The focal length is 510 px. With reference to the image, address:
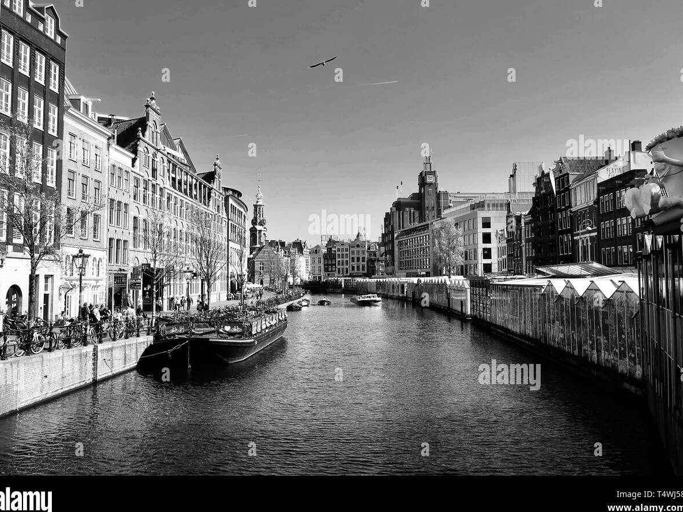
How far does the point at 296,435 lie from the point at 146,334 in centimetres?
1946

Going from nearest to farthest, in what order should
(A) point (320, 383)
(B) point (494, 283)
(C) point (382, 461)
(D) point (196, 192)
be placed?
(C) point (382, 461)
(A) point (320, 383)
(B) point (494, 283)
(D) point (196, 192)

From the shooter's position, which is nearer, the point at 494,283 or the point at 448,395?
the point at 448,395

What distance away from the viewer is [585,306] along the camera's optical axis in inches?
1156

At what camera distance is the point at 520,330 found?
147 ft

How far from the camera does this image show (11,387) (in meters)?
20.3

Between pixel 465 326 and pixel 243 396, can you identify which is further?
pixel 465 326

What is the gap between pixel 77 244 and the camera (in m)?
43.0

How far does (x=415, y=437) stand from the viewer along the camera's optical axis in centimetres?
1873

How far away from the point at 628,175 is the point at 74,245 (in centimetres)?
5749

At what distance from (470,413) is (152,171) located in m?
50.5

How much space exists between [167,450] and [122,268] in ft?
129

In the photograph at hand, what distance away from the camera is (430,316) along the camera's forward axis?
7969cm

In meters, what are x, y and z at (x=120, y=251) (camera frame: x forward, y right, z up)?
(52.74, -22.94, 0.48)

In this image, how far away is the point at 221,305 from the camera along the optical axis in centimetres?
7161

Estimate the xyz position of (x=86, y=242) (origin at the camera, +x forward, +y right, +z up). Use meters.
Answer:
(44.52, -22.41, 1.17)

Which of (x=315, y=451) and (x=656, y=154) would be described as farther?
(x=315, y=451)

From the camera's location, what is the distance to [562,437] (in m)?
18.6

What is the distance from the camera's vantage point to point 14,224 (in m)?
28.5

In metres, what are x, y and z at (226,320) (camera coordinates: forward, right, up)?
(38.56, -8.75, -4.89)

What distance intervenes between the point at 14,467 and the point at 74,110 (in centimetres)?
3412

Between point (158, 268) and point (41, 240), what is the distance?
2920 cm

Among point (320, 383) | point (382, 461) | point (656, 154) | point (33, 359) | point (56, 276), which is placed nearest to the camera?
point (656, 154)
